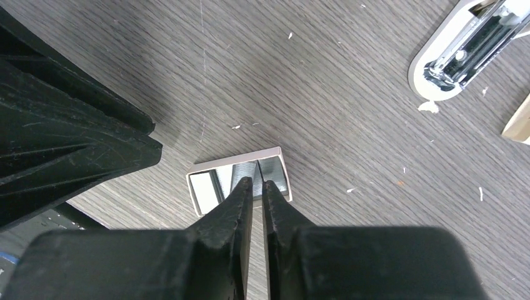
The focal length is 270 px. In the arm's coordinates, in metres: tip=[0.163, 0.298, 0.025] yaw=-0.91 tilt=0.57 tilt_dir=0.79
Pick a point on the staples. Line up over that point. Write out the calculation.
Staples: at (272, 172)
Spot straight below the gripper: (257, 182)
Offset right in the image ≈ 0.009 m
Offset up in the image ≈ 0.006 m
Image right, in the arm's axes = (cos(yaw), sin(yaw)) = (cos(-0.91), sin(-0.91)) = (0.614, -0.790)
Image up, in the arm's axes = (-sin(yaw), cos(yaw)) = (0.790, 0.614)
Move = offset right · image right + offset up · image up = 0.009 · (0.614, -0.790) + 0.006 · (0.790, 0.614) = (0.010, -0.003) m
Target = tip + move = (0.163, 0.298) + (0.010, -0.003) = (0.173, 0.295) m
Distance to move = √(0.010² + (-0.003)²) = 0.010 m
Lined up to begin with (within 0.02 m)? 0.010 < 0.02, so yes
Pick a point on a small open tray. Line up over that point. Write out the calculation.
Small open tray: at (195, 197)
Spot straight below the gripper: (257, 182)
Offset right in the image ≈ -0.036 m
Offset up in the image ≈ -0.010 m
Image right, in the arm's axes = (cos(yaw), sin(yaw)) = (cos(-0.91), sin(-0.91)) = (0.614, -0.790)
Image up, in the arm's axes = (-sin(yaw), cos(yaw)) = (0.790, 0.614)
Move = offset right · image right + offset up · image up = -0.036 · (0.614, -0.790) + (-0.010) · (0.790, 0.614) = (-0.030, 0.022) m
Target = tip + move = (0.163, 0.298) + (-0.030, 0.022) = (0.133, 0.320) m
Distance to move = √((-0.030)² + 0.022²) = 0.037 m
Lined up to begin with (within 0.02 m)? 0.037 ≥ 0.02, so no
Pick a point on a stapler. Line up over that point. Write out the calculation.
Stapler: at (459, 52)
Spot straight below the gripper: (257, 182)
Offset right in the image ≈ 0.093 m
Offset up in the image ≈ 0.069 m
Image right, in the arm's axes = (cos(yaw), sin(yaw)) = (cos(-0.91), sin(-0.91)) = (0.614, -0.790)
Image up, in the arm's axes = (-sin(yaw), cos(yaw)) = (0.790, 0.614)
Move = offset right · image right + offset up · image up = 0.093 · (0.614, -0.790) + 0.069 · (0.790, 0.614) = (0.112, -0.031) m
Target = tip + move = (0.163, 0.298) + (0.112, -0.031) = (0.275, 0.267) m
Distance to move = √(0.112² + (-0.031)²) = 0.116 m
Lined up to begin with (within 0.02 m)? 0.116 ≥ 0.02, so no
